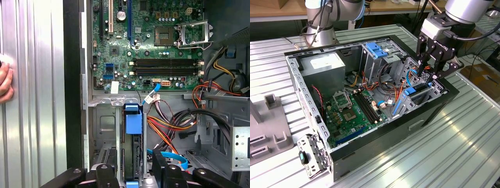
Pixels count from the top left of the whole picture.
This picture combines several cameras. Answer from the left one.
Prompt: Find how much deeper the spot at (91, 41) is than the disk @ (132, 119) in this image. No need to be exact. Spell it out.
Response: One hundred thirty-two millimetres

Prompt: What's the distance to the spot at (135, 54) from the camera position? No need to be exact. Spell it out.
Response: Three hundred forty-one millimetres

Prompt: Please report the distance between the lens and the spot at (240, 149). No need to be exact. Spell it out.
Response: Two hundred five millimetres

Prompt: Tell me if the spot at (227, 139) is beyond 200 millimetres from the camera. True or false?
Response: True

